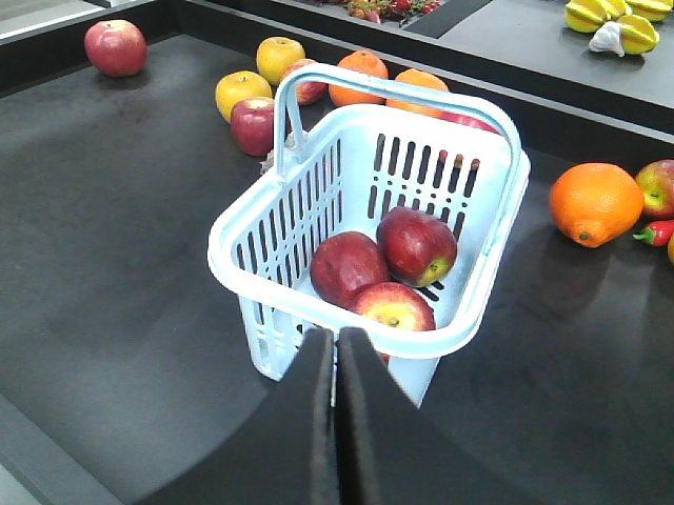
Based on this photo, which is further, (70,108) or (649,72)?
(649,72)

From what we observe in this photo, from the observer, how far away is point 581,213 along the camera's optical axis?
1.909ft

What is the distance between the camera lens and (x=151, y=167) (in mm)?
700

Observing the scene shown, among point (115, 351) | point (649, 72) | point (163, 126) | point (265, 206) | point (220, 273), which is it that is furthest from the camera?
point (649, 72)

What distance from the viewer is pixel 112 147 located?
2.397 feet

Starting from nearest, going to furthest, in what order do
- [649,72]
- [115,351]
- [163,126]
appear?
[115,351] < [163,126] < [649,72]

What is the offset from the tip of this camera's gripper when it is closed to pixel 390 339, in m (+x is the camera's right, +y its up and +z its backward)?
(0.027, -0.034, -0.185)

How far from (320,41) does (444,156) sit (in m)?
0.41

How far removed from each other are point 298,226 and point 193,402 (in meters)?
0.18

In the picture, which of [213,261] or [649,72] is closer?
[213,261]

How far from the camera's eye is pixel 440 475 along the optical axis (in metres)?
0.06

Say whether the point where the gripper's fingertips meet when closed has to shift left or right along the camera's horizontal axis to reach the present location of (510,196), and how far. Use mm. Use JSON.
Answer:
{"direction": "right", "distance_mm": 130}

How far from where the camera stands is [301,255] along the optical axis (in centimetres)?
51.6

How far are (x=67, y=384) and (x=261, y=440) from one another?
0.45m

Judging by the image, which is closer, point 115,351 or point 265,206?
point 265,206

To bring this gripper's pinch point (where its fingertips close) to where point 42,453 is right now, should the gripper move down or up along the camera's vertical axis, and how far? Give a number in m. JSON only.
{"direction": "down", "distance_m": 0.111}

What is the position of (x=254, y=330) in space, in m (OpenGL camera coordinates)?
(-0.069, -0.077, -0.401)

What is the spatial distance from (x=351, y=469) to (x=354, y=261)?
39.9cm

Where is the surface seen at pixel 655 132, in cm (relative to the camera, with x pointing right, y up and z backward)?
(40.7, 13.0, -69.3)

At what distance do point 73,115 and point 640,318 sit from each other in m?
0.80

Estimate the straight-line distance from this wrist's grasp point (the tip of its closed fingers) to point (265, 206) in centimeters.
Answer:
30.8

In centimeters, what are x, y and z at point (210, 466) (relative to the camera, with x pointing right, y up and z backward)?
(-1.7, -2.9, -6.5)

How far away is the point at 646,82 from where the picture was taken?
0.96 metres

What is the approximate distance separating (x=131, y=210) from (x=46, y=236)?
3.65 inches

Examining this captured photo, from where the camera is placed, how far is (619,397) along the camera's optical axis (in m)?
0.46

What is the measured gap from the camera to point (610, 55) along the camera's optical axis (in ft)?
3.46

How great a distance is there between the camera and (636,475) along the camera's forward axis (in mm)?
410
